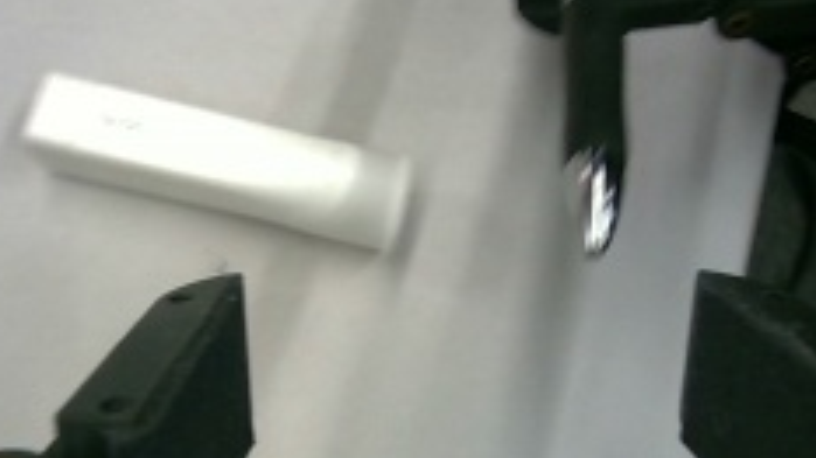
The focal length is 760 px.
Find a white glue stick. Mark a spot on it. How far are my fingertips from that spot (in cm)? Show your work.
Where the fingertips would meet: at (474, 323), depth ≈ 11.4 cm
White glue stick: at (138, 141), depth ≈ 17.5 cm
Forward = object depth − fingertip depth = 17.5 − 11.4 = 6.1 cm
Right of the fingertips ≈ -7.2 cm
Down from the fingertips ≈ -3.8 cm
Distance = √(forward² + right² + down²) = √(6.1² + (-7.2)² + (-3.8)²) = 10.2 cm
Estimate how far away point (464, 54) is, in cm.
22.4
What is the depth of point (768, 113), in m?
0.24
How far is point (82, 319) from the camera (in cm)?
18.3
